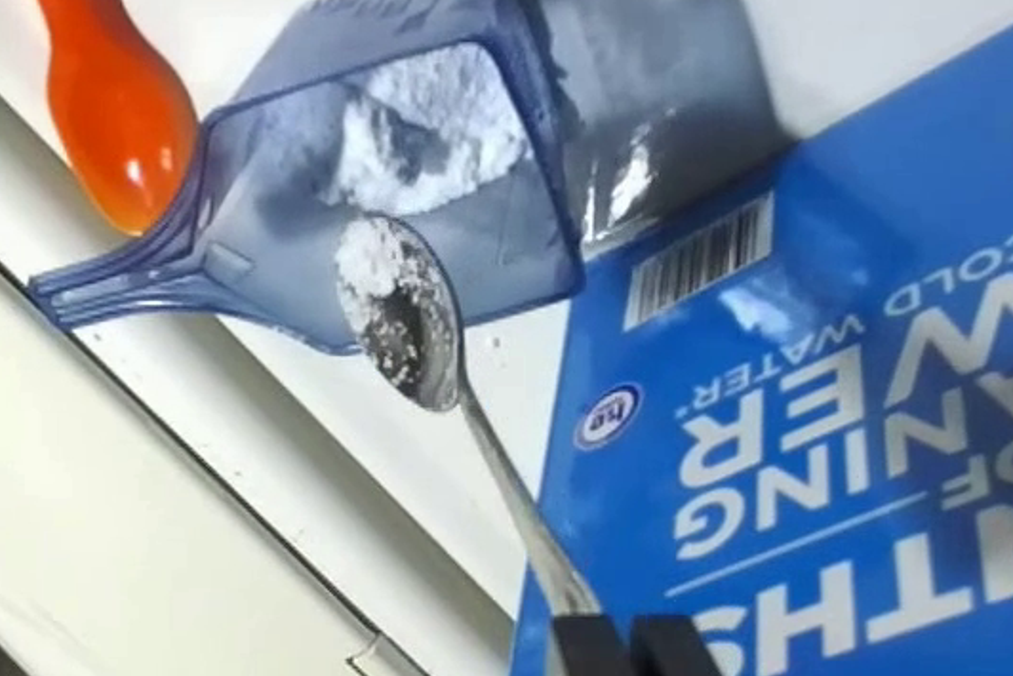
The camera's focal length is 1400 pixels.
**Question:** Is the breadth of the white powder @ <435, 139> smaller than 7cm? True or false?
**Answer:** true

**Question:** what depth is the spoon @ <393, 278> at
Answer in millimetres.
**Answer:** 265mm

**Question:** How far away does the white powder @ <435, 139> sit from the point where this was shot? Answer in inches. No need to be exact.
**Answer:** 11in

